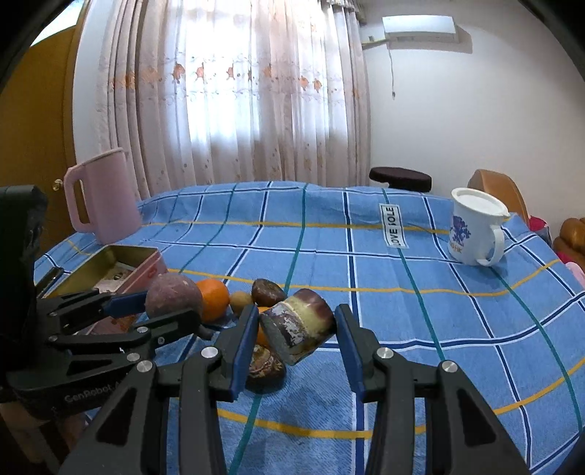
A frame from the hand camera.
Estimate depth: the point at (189,266). Use a full sentence.
Seen from the camera, the point at (189,266) lies at a depth of 30 centimetres.
I need to know: is the point at (180,207) over 80 centimetres from the camera? (yes/no)
no
quick q: the point at (353,360) under 13 centimetres from the cam? (yes/no)
yes
